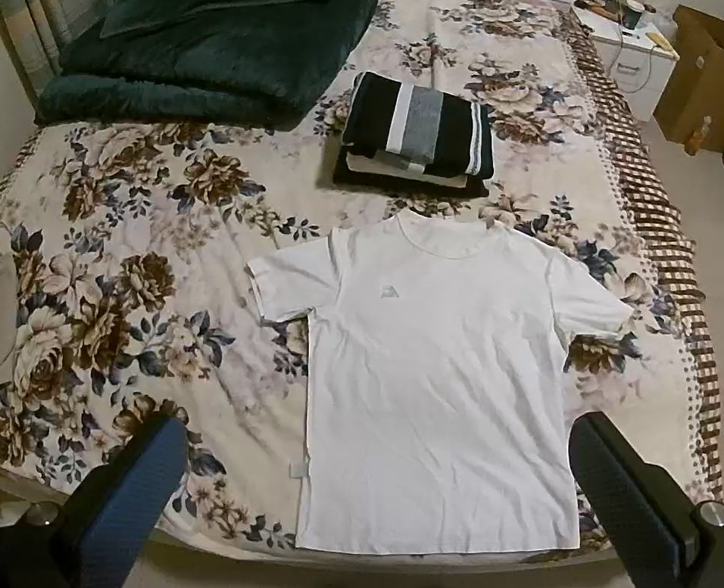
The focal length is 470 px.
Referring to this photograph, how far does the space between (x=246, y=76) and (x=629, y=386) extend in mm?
1151

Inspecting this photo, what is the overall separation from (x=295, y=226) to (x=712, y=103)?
2.047m

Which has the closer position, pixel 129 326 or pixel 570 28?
pixel 129 326

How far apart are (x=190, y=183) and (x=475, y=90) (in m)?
0.851

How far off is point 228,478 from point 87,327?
1.569 feet

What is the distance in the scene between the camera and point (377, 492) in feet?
2.409

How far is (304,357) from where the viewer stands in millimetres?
843

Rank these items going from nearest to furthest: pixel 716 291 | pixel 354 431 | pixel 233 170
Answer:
pixel 354 431
pixel 233 170
pixel 716 291

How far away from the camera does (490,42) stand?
1401 mm

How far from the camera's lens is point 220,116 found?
115.6 cm

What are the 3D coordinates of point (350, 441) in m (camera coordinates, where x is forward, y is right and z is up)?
(0.762, -0.021, -0.252)

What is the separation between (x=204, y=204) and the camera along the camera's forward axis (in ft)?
3.390

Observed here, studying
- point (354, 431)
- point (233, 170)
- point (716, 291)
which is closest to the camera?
point (354, 431)

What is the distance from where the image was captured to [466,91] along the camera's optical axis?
49.25 inches

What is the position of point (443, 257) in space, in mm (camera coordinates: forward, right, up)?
(956, 170, 76)

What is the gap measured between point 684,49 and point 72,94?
8.233 ft

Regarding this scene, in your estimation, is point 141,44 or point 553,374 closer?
point 553,374

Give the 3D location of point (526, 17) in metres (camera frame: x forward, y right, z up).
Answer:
(1.513, 0.649, 1.092)

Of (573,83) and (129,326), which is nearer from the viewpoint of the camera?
(129,326)

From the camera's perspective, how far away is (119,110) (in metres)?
1.152

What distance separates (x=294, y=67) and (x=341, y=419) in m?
0.878

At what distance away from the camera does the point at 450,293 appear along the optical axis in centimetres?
91.2

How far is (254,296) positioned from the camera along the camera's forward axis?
908mm
